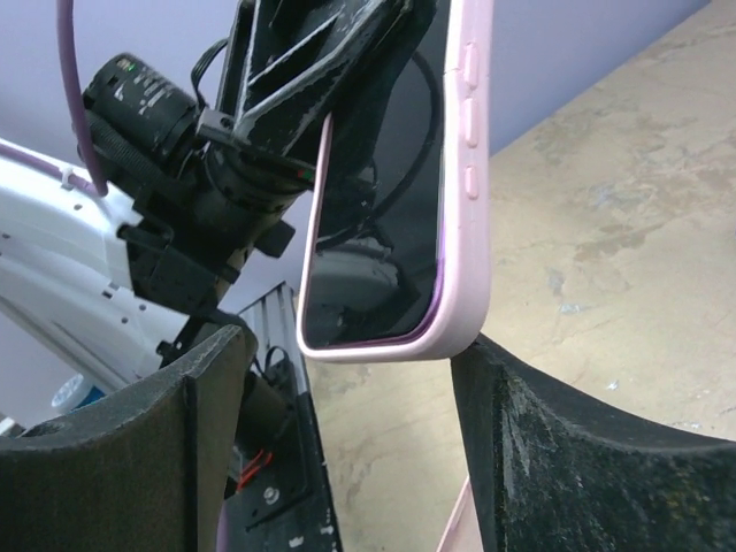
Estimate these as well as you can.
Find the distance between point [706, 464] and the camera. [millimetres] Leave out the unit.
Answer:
46
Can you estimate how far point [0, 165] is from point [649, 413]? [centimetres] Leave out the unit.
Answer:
45.3
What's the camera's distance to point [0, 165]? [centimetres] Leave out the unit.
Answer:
32.6
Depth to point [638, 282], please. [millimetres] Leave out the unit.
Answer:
394
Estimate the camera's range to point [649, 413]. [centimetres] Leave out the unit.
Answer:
31.4
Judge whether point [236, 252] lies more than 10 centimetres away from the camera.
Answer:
Yes.
